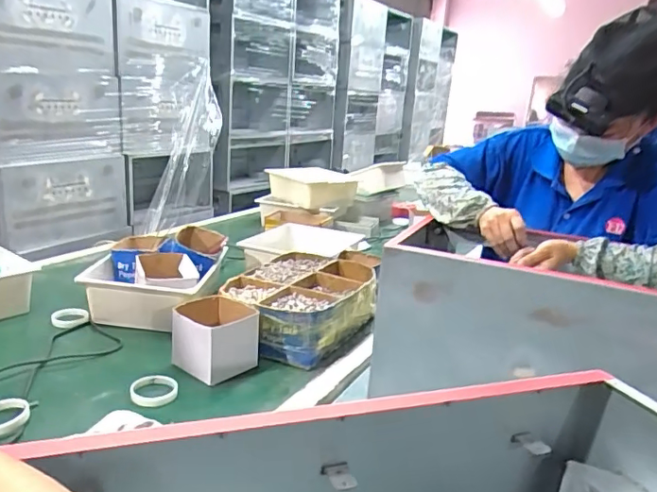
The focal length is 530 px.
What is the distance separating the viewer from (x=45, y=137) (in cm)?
173.5

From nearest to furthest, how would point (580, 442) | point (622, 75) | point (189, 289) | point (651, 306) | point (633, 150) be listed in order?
1. point (580, 442)
2. point (651, 306)
3. point (622, 75)
4. point (633, 150)
5. point (189, 289)

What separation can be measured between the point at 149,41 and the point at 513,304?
6.011 ft

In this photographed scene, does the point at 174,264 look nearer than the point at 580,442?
No

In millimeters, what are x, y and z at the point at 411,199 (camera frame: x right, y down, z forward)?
(393, -221, 2621)

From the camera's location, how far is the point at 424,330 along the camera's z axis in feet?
3.044

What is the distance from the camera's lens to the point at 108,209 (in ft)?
6.612

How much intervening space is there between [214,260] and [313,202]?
2.722ft

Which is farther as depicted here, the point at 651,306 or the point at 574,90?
the point at 574,90

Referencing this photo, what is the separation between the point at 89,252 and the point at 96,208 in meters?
0.392

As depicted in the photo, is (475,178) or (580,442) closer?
(580,442)

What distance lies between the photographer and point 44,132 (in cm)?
174.7

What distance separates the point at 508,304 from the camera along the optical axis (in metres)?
0.854

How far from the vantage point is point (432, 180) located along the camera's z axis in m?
1.150

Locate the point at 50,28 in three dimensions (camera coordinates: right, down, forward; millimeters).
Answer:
(-1004, -787, 1849)

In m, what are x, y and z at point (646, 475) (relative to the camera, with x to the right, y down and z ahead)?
(0.276, 0.201, 0.495)

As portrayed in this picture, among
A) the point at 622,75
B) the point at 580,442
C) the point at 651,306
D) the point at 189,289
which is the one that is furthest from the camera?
the point at 189,289

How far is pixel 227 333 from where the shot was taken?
1.002 metres

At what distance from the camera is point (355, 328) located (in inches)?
49.81

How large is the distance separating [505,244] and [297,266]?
58.2 centimetres

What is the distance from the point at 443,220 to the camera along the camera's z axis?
114.6 cm

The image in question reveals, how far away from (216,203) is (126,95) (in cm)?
75.2

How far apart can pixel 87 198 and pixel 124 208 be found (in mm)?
175
